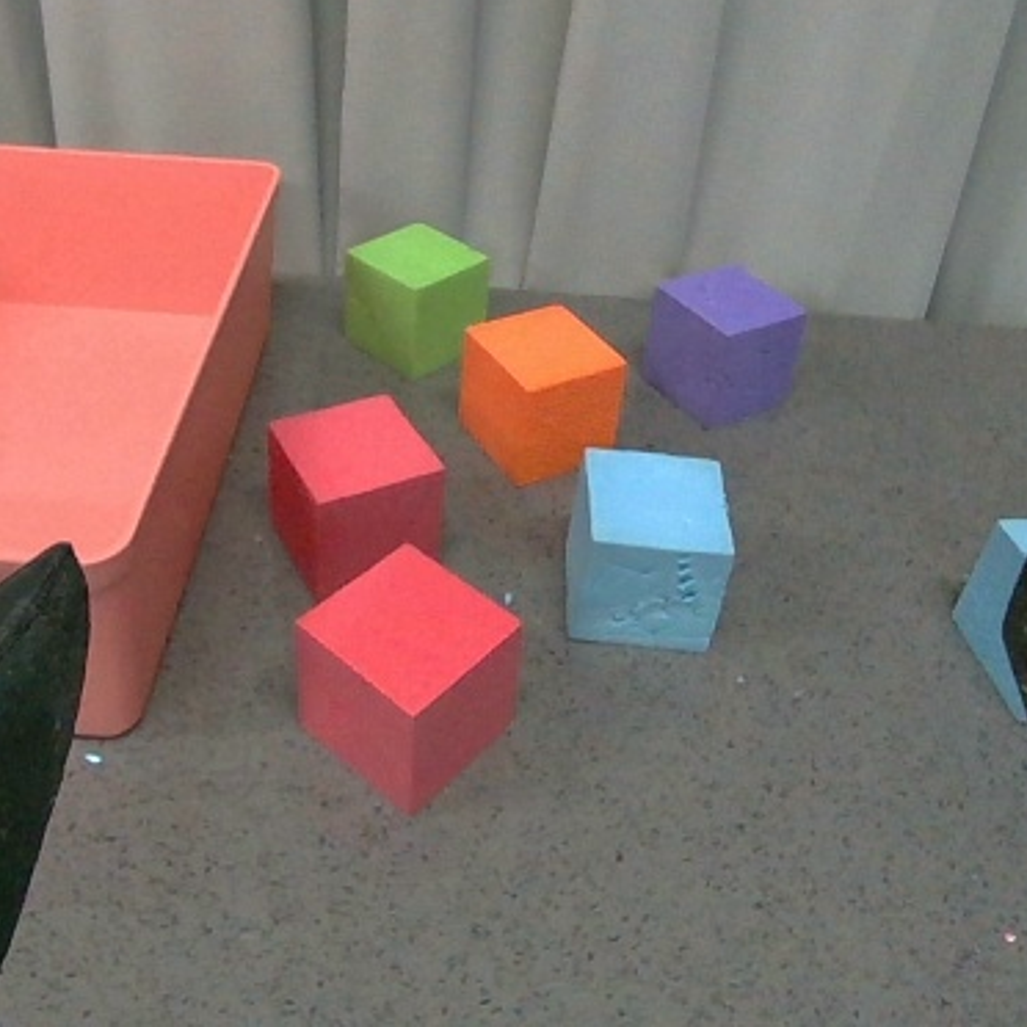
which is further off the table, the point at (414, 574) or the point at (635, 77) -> the point at (635, 77)
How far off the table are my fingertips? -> 0.277 meters
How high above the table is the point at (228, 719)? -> 0.000 meters
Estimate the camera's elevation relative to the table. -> 0.347 meters
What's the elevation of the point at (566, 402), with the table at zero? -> 0.049 meters
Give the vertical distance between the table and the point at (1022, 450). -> 0.000 meters
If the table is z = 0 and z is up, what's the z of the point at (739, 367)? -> 0.040 meters
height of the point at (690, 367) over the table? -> 0.029 meters
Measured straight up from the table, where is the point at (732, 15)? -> 0.186 meters
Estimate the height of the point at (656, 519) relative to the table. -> 0.058 meters
